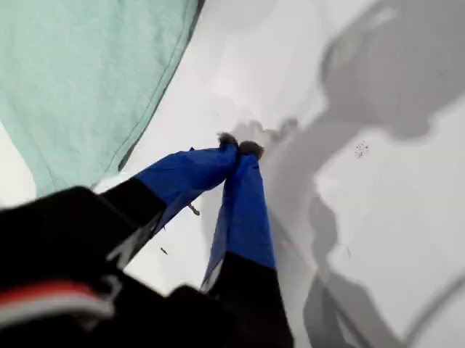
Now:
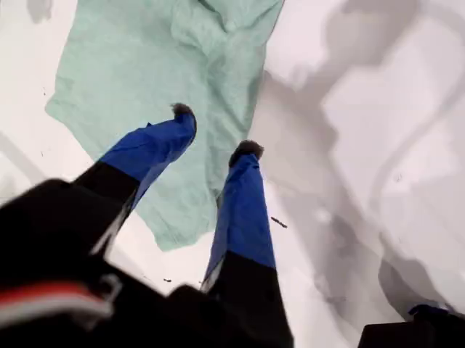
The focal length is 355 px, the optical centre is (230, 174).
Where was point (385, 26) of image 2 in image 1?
out of view
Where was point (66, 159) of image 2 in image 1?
out of view
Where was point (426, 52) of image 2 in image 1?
out of view
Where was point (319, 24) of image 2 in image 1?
out of view
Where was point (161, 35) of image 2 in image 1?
out of view
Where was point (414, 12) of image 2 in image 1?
out of view
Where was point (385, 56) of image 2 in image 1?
out of view
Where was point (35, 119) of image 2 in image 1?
out of view
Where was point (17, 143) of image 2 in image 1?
out of view
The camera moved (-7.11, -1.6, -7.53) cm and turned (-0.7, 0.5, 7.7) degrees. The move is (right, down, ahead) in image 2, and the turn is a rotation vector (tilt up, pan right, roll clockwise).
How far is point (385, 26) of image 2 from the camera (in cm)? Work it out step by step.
Match in image 1: out of view, so can't triangulate
Depth by eye ~ 23.7 cm
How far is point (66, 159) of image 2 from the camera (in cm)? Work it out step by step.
Match in image 1: out of view, so can't triangulate
Depth by eye ~ 44.4 cm
